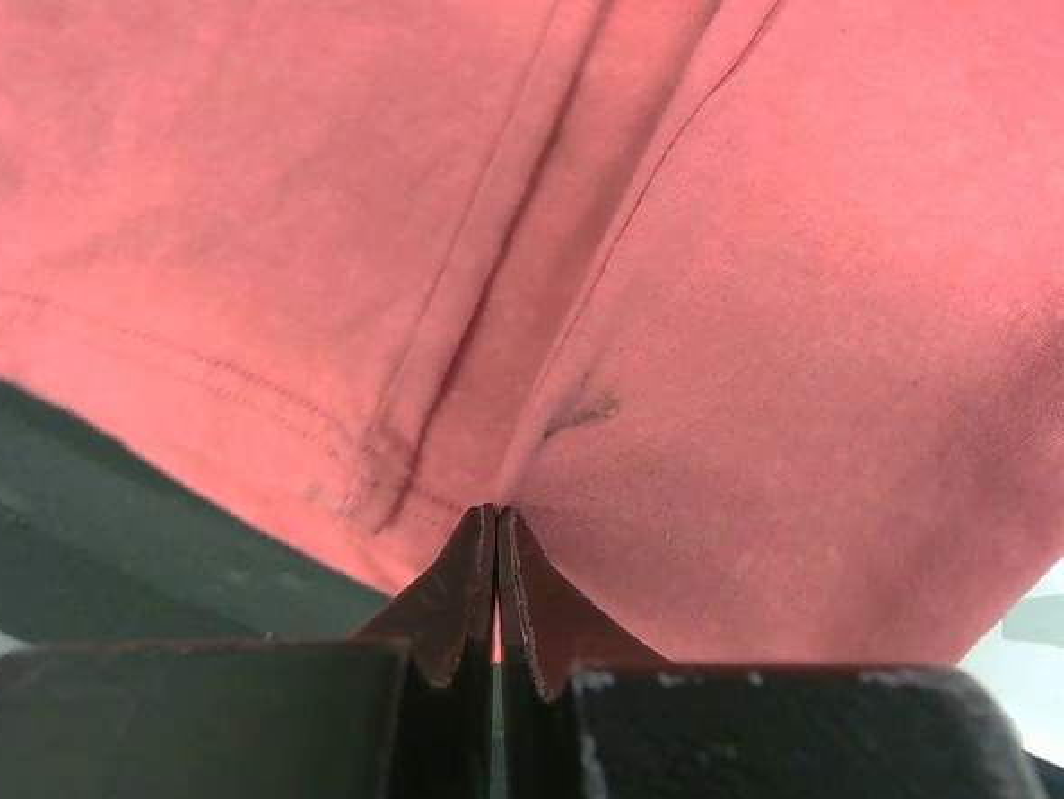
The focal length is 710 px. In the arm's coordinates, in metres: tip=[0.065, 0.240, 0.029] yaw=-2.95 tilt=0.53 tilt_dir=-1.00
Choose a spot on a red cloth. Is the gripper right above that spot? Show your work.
Red cloth: pixel (691, 282)
Where the gripper would land: (513, 493)
Gap right in the picture: about 0.035 m
Gap up in the picture: about 0.050 m
Picture right, in the arm's axes = (cos(yaw), sin(yaw)) = (cos(-2.95), sin(-2.95)) = (-0.982, -0.190)
Picture up, in the arm's axes = (-sin(yaw), cos(yaw)) = (0.190, -0.982)
Move = gap right * picture right + gap up * picture up = 0.035 * (-0.982, -0.190) + 0.050 * (0.190, -0.982) = (-0.025, -0.056) m
Target = tip + move = (0.065, 0.240) + (-0.025, -0.056) = (0.040, 0.184) m
Distance to move = sqrt((-0.025)^2 + (-0.056)^2) = 0.061 m
Lined up (within 0.02 m)? 0.061 >= 0.02, so no
